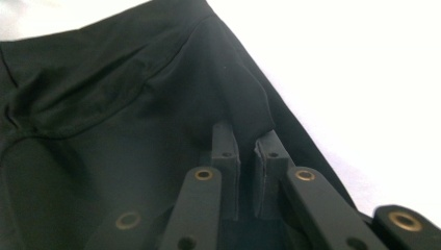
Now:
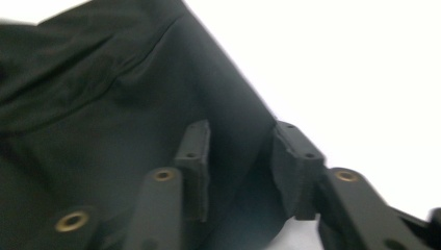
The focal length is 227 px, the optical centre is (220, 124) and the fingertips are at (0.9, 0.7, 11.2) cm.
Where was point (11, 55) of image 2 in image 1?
[55, 64]
